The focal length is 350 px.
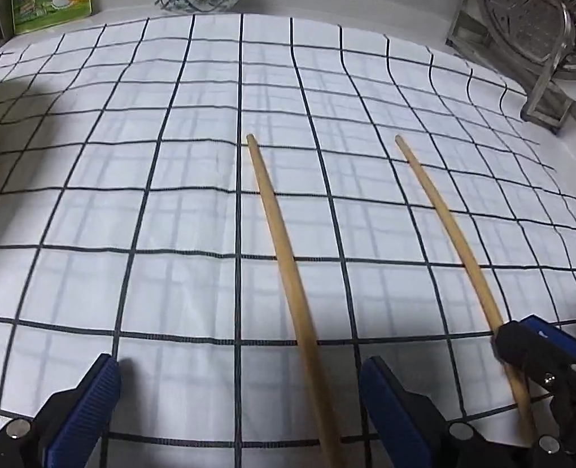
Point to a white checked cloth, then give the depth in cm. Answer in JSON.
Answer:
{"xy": [129, 170], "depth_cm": 17.0}

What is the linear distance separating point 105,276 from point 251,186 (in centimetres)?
8.4

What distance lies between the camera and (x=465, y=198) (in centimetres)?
20.4

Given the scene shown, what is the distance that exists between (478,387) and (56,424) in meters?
0.158

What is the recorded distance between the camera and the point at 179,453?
94 millimetres

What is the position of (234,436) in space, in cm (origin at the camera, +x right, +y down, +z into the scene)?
(-1.7, 6.8, 10.1)

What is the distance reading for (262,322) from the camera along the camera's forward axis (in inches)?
5.14

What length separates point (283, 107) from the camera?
228 mm

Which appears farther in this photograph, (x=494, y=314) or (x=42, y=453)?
(x=494, y=314)

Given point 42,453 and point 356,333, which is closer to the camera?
point 42,453

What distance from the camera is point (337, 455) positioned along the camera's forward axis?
103mm

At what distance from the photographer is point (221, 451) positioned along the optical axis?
0.320ft

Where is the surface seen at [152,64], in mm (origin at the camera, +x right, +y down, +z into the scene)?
(-107, -144, 247)

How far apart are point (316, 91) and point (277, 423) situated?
0.228 m

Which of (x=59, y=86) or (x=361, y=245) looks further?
(x=59, y=86)

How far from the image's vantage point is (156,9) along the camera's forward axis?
36.4 cm

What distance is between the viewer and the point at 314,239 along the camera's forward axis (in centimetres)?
16.0

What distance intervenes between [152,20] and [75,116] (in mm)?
158
